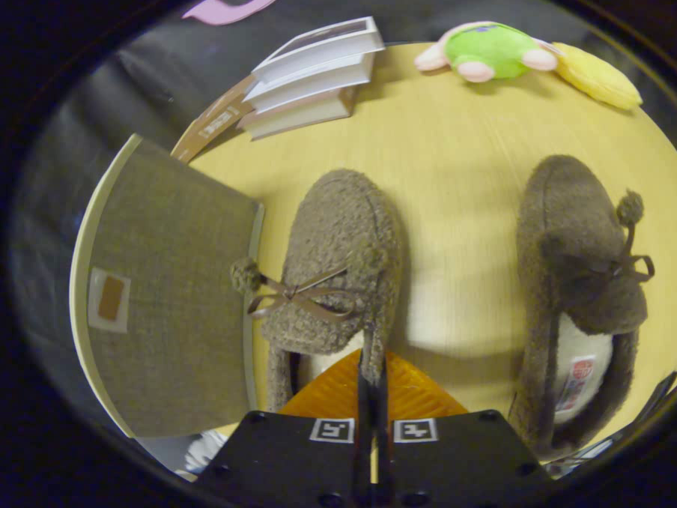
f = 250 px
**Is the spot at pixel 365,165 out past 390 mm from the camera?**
No.

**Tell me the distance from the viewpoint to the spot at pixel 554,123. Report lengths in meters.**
About 0.164 m.

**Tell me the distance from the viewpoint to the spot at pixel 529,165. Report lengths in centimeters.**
About 16.7 cm.

